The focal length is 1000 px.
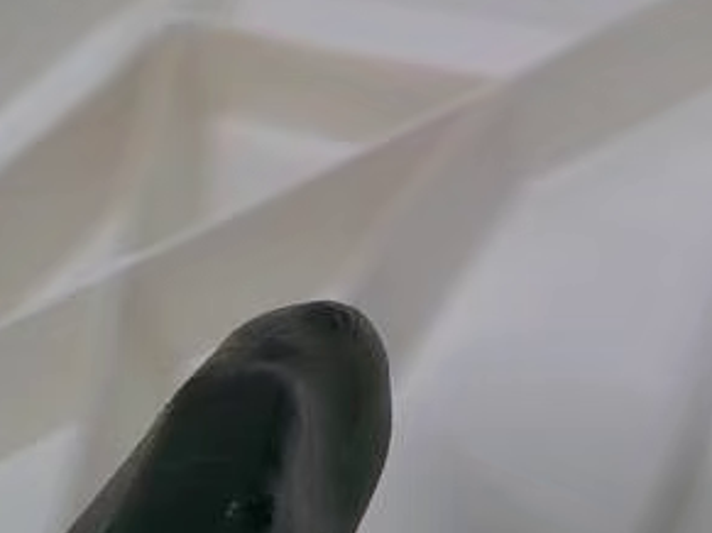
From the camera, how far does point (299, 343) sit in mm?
87

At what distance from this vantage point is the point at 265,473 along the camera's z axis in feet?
0.222

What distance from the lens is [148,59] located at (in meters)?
0.272

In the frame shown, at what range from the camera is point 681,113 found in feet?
0.699

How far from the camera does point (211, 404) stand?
0.075 m

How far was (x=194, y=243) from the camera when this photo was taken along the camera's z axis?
0.183 m

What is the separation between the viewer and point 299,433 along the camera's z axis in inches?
2.93

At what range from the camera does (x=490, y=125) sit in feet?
0.685
